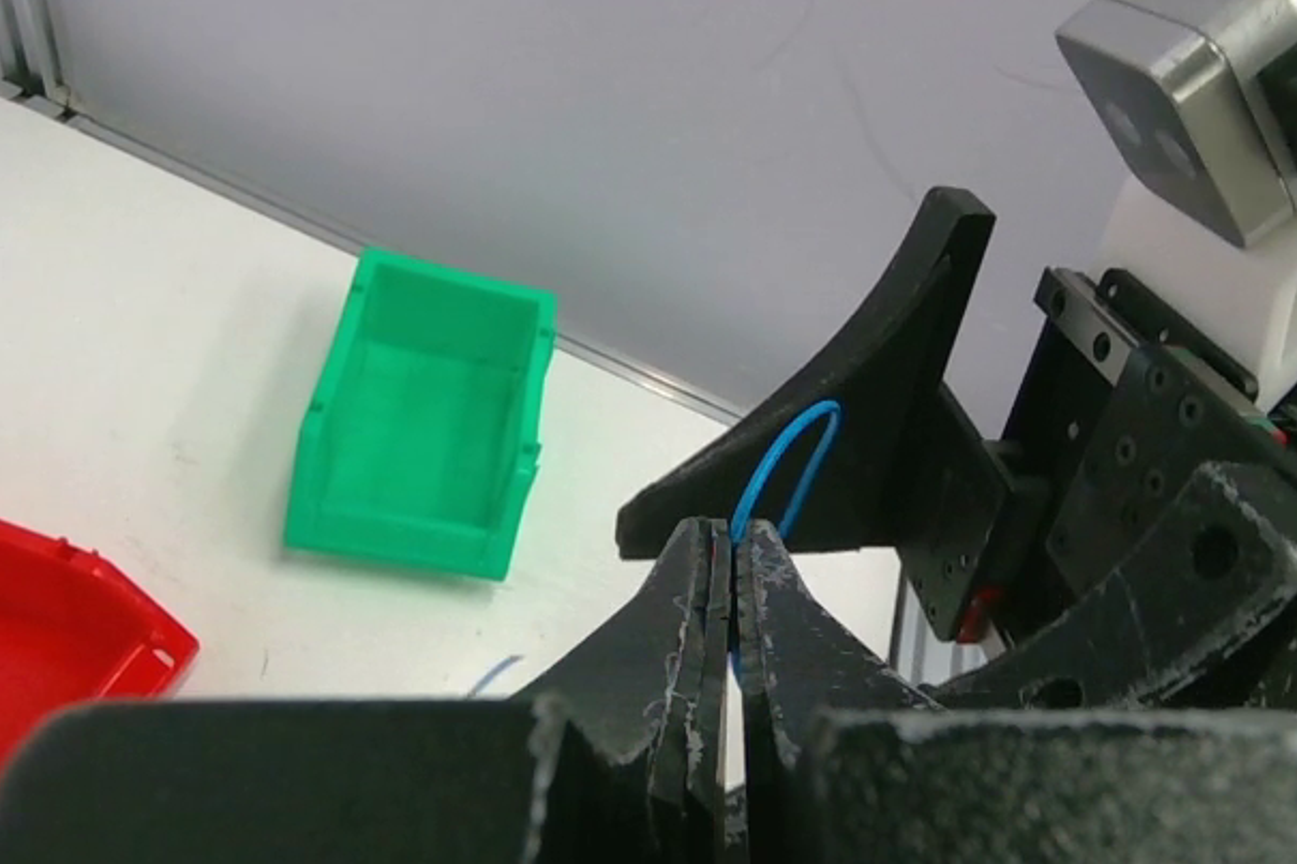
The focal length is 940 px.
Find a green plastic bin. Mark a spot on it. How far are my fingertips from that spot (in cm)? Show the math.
Where the fingertips would meet: at (732, 541), depth ≈ 14.9 cm
Green plastic bin: at (414, 472), depth ≈ 57.6 cm
Ahead = object depth - fingertip depth = 57.6 - 14.9 = 42.7 cm
Right of the fingertips ≈ -20.0 cm
Down from the fingertips ≈ 1.1 cm
Distance = √(ahead² + right² + down²) = √(42.7² + (-20.0)² + 1.1²) = 47.2 cm
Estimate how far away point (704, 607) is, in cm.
10.3
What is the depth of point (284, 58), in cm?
63.1
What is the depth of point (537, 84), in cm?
60.1
